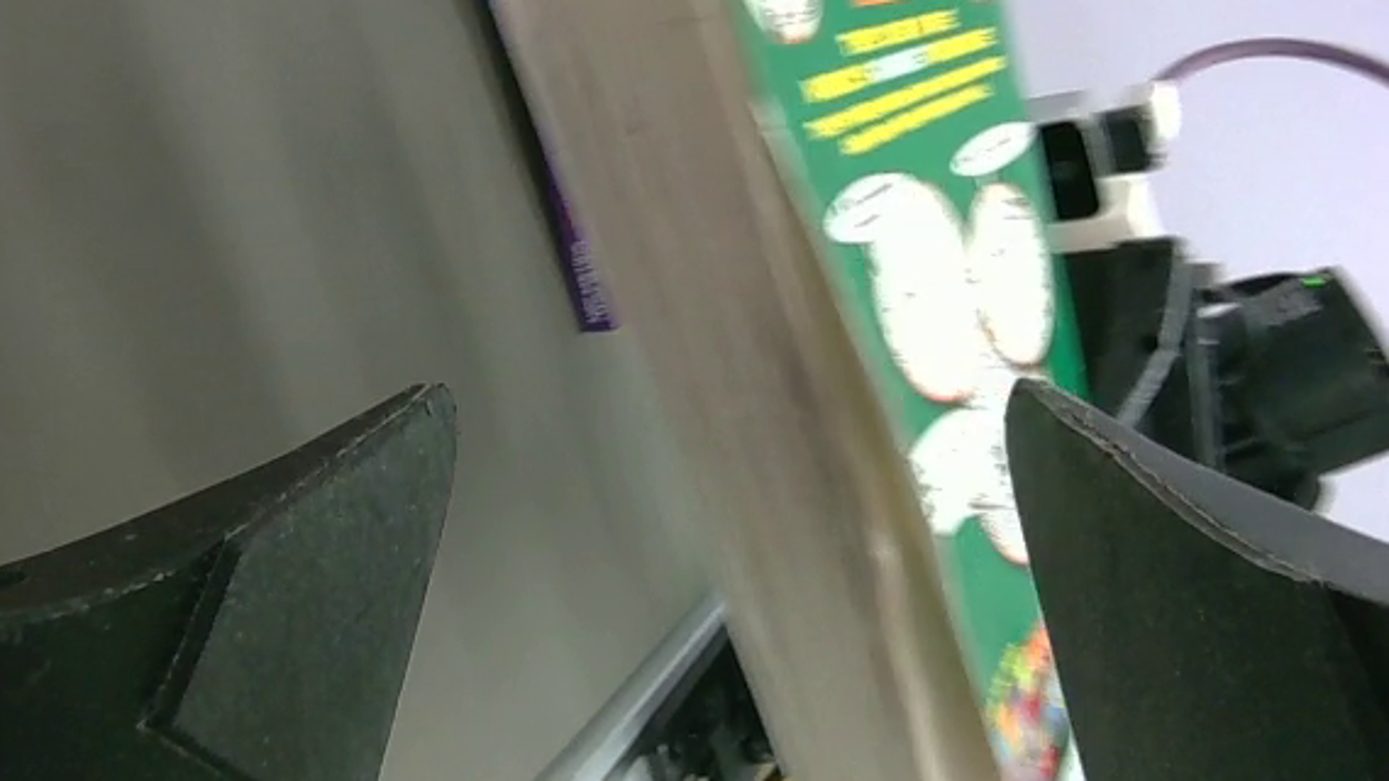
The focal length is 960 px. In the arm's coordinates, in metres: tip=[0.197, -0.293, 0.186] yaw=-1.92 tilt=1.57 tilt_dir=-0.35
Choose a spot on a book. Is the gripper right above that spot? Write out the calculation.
Book: at (770, 71)
Going straight down, the gripper lands at: (20, 584)
Error right in the image ≈ -0.025 m (as if seen from straight overhead; perspective puts the point's pixel right of the landing spot)
Error up in the image ≈ 0.043 m
Image right, in the arm's axes = (cos(yaw), sin(yaw)) = (cos(-1.92), sin(-1.92)) = (-0.342, -0.940)
Image up, in the arm's axes = (-sin(yaw), cos(yaw)) = (0.940, -0.342)
Move = error right × image right + error up × image up = -0.025 × (-0.342, -0.940) + 0.043 × (0.940, -0.342) = (0.049, 0.009) m
Target = tip + move = (0.197, -0.293) + (0.049, 0.009) = (0.246, -0.284) m
Distance to move = √(0.049² + 0.009²) = 0.050 m
Lined up (within 0.02 m)? 0.050 ≥ 0.02, so no
